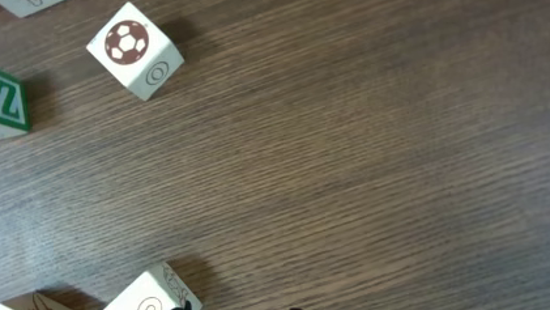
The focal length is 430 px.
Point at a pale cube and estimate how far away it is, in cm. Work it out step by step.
Location: (132, 49)
Edges: (106, 24), (165, 79)
Span in pixels = √((165 − 106)² + (79 − 24)²) = 81 px
True span ≈ 3.8 cm
Depth = focal length × true span / span in pixels = 430 × 3.8 / 81 = 20.2 cm
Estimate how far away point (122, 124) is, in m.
0.226
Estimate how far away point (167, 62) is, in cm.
20.9
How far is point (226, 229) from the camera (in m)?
0.216
